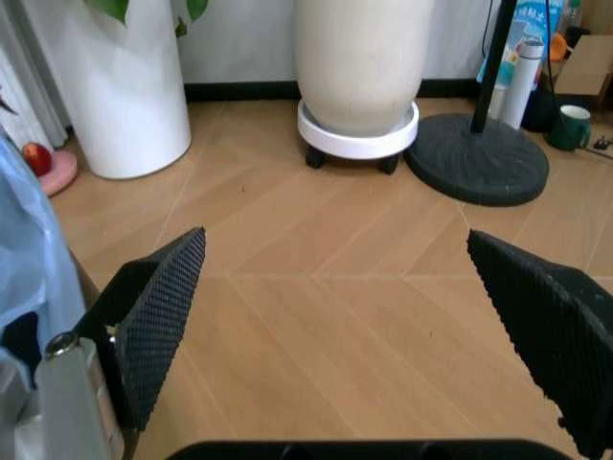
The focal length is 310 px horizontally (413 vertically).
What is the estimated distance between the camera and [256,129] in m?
1.184

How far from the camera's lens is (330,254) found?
749 millimetres

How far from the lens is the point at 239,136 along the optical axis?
1.157 meters

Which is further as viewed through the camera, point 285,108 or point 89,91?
point 285,108

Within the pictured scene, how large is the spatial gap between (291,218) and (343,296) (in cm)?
24.3

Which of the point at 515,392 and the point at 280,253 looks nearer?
the point at 515,392

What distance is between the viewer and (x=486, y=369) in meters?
0.567

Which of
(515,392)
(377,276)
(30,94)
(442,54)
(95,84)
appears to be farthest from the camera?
(442,54)

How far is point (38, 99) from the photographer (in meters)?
1.025

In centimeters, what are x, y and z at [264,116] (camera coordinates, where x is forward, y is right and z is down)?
(125.6, -15.6, -35.0)

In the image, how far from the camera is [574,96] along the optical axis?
105.2 cm

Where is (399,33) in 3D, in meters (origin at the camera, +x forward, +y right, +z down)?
(0.760, 0.240, -0.368)

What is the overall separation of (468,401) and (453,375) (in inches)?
1.57

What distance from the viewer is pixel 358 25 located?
745 mm

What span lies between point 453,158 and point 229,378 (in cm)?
77.9

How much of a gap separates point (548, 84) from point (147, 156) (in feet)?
4.506

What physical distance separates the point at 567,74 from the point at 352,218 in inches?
33.76

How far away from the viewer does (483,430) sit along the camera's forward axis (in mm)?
500

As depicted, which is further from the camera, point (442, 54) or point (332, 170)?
point (442, 54)

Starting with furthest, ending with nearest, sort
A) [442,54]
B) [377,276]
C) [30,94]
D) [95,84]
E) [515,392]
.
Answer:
[442,54] → [30,94] → [95,84] → [377,276] → [515,392]

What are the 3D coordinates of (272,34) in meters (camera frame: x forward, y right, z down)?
(1.264, -0.126, -0.607)

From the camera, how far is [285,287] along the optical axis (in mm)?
690

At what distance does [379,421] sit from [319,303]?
8.47 inches
